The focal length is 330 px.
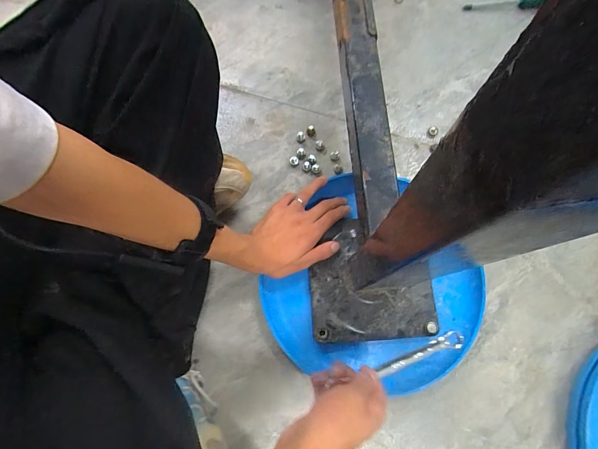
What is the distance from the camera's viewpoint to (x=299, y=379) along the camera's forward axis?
1.412 feet

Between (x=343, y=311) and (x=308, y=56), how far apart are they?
1.436ft

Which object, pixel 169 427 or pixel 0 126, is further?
pixel 169 427

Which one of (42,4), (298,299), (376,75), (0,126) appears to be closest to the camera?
(0,126)

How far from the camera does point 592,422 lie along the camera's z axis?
0.394 meters

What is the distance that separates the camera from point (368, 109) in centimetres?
38.1

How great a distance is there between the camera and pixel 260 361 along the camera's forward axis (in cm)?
44.2

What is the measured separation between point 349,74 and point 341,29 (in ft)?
0.232

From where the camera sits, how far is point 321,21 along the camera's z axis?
593mm

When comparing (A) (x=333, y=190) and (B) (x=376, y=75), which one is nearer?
(B) (x=376, y=75)

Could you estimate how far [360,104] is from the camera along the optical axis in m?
0.386

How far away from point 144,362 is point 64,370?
0.068 meters

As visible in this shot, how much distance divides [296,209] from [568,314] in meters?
0.403

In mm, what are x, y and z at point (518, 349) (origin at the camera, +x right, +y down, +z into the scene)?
(295, 167, 437)

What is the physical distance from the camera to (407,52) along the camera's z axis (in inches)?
22.60

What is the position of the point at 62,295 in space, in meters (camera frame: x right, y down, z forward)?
(-0.240, 0.072, 0.329)

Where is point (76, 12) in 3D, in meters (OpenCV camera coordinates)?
(-0.210, -0.199, 0.307)

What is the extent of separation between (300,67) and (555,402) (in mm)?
613

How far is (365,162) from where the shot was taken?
1.200ft

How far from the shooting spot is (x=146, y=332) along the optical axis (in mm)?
361

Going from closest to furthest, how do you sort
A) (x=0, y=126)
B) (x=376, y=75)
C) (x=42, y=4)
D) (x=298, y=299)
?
(x=0, y=126) → (x=42, y=4) → (x=376, y=75) → (x=298, y=299)

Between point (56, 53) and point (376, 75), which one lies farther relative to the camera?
point (376, 75)

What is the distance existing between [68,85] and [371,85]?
0.333m
